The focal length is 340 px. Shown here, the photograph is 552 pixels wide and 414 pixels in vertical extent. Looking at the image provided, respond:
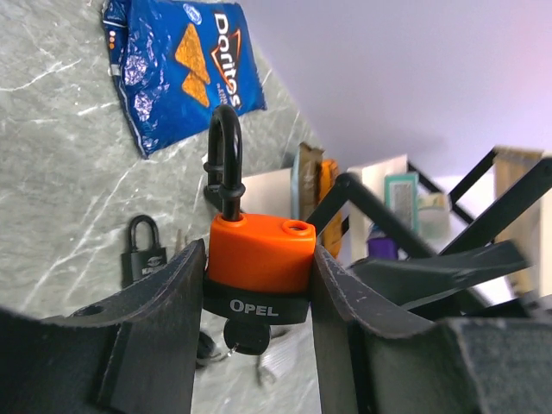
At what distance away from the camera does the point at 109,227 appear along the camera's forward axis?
1.207 ft

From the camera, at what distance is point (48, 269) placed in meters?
0.31

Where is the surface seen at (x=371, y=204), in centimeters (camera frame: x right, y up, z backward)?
(11.3, 0.5, -39.6)

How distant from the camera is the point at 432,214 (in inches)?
23.91

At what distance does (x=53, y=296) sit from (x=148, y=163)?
7.15 inches

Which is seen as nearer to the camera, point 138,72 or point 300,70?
point 138,72

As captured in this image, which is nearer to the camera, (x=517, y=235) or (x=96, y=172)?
(x=96, y=172)

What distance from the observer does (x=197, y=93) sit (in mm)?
447

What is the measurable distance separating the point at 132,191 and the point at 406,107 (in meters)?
0.62

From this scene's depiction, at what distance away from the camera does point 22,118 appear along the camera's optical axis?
29.6cm

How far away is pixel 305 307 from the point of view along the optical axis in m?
0.14

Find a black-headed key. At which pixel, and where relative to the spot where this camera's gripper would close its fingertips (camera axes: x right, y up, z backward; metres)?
[248, 337], offset (-0.005, -0.035, 0.012)

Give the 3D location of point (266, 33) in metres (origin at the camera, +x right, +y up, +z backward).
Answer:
(-0.015, 0.337, -0.643)

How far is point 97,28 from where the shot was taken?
36.2 cm

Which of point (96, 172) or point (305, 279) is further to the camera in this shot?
point (96, 172)

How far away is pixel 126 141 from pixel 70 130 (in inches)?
2.57

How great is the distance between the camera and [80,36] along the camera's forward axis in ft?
1.13

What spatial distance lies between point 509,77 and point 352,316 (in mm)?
757

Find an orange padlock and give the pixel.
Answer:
[260,254]
